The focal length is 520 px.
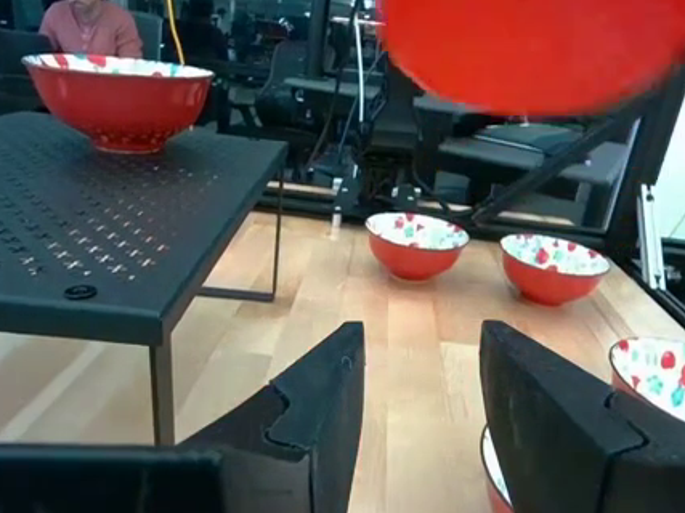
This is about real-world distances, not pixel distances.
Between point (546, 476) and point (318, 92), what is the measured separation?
129.8 centimetres

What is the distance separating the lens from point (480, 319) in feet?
1.708

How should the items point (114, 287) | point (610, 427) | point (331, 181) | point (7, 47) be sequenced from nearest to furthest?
1. point (610, 427)
2. point (114, 287)
3. point (331, 181)
4. point (7, 47)

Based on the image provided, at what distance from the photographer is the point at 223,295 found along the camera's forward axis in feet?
1.700

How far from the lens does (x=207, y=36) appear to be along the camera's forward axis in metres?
2.801

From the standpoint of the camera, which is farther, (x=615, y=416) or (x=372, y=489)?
(x=372, y=489)

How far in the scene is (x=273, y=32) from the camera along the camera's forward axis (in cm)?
277.6

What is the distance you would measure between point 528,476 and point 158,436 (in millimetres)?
156

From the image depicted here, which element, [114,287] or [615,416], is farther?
[114,287]

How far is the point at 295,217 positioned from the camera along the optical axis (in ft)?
2.532

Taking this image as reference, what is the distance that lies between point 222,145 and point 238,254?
210mm

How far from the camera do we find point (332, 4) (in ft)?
4.325

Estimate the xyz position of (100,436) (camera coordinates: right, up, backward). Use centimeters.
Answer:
(-15.0, -11.2, -32.8)

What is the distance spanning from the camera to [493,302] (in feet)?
1.836

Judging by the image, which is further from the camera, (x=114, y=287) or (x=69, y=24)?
(x=69, y=24)

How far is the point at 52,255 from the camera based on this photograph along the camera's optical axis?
0.647ft

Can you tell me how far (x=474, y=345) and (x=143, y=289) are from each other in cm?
35.4

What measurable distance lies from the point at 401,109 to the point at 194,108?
35.1 cm

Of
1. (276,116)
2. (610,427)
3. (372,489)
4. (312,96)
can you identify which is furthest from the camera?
(276,116)

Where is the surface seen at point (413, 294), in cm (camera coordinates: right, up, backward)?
(7.7, -4.1, -55.9)

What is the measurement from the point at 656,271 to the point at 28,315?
649 mm

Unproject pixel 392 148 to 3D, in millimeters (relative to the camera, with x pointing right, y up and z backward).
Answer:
(67, 145, -691)

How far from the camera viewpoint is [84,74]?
1.075ft
